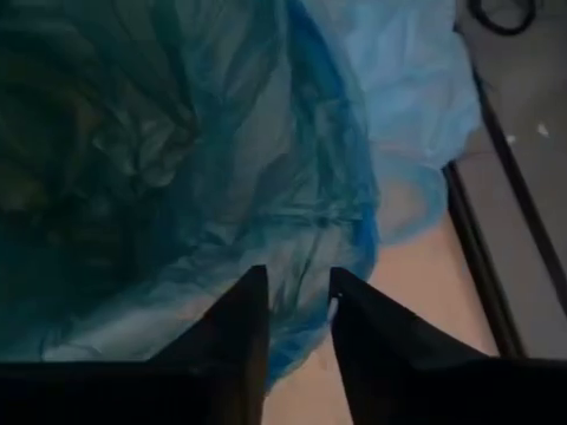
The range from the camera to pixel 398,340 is 6.4 centimeters.
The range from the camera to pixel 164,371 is 3.4 centimeters.
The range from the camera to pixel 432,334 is 6.8 centimeters.
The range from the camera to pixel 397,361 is 6.2 centimeters.
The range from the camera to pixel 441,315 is 46.3 centimeters.
